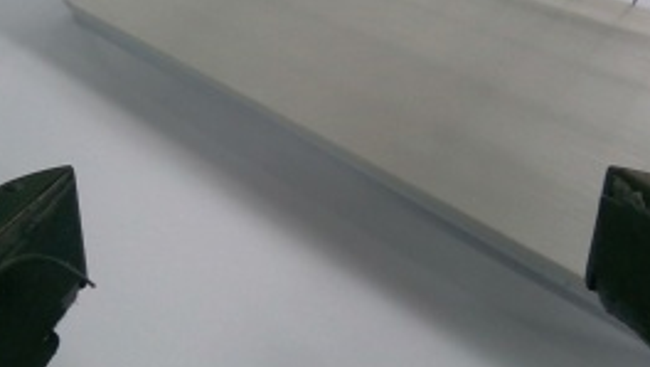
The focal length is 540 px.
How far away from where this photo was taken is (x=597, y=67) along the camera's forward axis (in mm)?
262

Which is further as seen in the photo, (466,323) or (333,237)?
(333,237)

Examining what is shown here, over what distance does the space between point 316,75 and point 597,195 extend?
141 mm

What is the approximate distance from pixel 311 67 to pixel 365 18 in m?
0.046

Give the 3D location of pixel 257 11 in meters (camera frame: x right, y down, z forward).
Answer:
(-0.041, -0.103, 0.311)

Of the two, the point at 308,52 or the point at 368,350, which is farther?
the point at 308,52

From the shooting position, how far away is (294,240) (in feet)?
0.813

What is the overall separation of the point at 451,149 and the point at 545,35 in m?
0.086

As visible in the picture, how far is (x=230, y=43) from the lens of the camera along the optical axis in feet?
0.982

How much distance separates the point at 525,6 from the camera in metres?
0.289

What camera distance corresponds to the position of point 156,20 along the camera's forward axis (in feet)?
1.041

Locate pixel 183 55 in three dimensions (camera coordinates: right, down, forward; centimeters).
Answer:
(-8.1, -7.3, 29.8)

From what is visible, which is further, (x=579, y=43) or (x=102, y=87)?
(x=102, y=87)

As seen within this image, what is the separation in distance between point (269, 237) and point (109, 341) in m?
0.083

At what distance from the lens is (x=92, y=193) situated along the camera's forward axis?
27.3 cm

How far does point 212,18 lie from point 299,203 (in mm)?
133

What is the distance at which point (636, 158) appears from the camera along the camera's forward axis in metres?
0.234

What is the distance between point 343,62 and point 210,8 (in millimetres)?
97

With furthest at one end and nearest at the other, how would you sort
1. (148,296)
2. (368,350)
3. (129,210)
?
(129,210) > (148,296) > (368,350)

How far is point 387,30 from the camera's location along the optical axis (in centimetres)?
29.0

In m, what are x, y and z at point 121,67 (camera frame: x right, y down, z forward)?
(-0.126, -0.072, 0.320)

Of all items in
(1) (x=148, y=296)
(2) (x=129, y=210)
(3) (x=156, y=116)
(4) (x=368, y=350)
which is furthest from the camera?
(3) (x=156, y=116)

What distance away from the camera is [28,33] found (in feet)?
1.137
